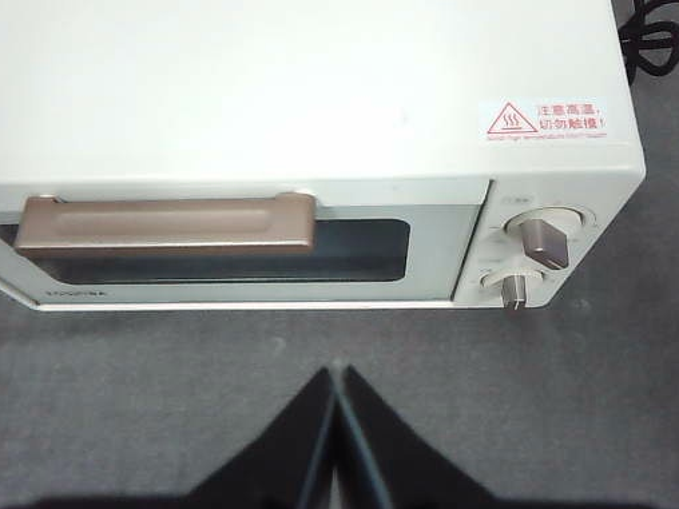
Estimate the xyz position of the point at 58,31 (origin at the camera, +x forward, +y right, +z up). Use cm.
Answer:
(29.1, -13.4, 10.6)

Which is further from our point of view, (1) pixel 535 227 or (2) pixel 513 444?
(2) pixel 513 444

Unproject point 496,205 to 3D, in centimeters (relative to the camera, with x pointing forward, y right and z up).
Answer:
(28.2, 7.3, 2.3)

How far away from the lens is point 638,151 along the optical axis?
10.16 inches

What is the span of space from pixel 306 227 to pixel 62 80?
0.436 feet

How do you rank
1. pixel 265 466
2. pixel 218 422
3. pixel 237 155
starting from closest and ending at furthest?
pixel 265 466, pixel 237 155, pixel 218 422

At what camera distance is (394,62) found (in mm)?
277

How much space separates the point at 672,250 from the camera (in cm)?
46.0

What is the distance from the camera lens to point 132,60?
0.925ft

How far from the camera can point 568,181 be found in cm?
26.1

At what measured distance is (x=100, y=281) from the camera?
382 millimetres

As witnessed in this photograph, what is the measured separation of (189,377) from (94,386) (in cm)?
6.8

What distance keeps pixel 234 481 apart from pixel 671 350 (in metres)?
0.429

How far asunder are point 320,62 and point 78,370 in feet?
0.976

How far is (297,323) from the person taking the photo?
0.448 meters

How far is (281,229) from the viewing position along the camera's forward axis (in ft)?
0.869

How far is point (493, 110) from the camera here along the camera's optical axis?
26.6cm

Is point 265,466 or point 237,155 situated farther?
point 237,155

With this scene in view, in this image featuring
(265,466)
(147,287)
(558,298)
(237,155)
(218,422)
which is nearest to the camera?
(265,466)

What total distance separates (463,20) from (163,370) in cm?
30.8

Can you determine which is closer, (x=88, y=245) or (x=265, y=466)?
(x=265, y=466)

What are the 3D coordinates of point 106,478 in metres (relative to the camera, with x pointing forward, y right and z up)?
(0.406, -0.157, -0.152)

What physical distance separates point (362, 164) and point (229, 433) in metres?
0.242
